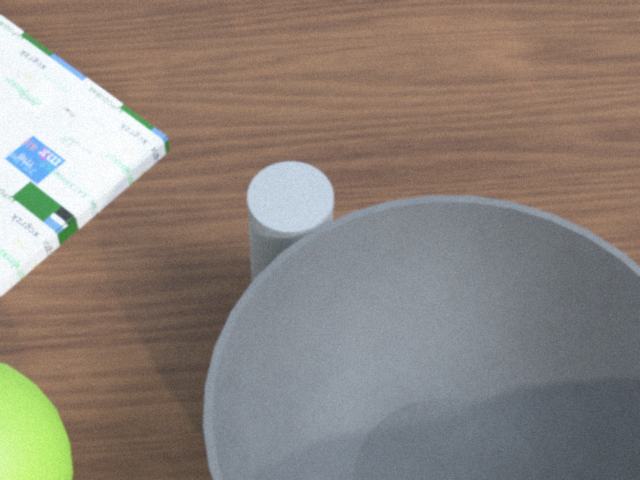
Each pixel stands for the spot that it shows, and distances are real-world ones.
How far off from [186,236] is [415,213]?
11.1cm

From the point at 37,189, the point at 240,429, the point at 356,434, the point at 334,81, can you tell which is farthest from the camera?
the point at 334,81

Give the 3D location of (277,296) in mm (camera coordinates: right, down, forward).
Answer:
(-15, 20, 518)

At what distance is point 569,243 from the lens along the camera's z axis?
524 millimetres

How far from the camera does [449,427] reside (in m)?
0.543

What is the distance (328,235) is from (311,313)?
3.2 centimetres

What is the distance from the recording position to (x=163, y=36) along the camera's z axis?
25.72 inches

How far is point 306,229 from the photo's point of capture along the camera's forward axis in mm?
517

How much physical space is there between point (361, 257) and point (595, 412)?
0.339 ft

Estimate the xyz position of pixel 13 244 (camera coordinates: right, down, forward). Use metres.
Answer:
(-0.123, 0.002, 0.580)

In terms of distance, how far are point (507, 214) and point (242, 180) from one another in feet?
0.432

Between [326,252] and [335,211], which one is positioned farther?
[335,211]

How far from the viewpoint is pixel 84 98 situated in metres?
0.621

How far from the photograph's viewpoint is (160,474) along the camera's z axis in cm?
53.6

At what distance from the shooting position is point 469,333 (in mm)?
552

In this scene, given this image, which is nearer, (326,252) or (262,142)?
(326,252)

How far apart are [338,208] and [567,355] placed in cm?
11.9

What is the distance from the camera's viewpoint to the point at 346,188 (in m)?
0.608

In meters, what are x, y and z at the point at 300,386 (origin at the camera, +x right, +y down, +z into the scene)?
(-0.007, 0.054, 0.533)

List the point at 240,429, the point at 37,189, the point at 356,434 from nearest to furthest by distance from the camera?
the point at 240,429 < the point at 356,434 < the point at 37,189

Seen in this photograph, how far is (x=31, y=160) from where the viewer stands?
23.73 inches

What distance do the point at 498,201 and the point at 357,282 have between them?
6.1cm
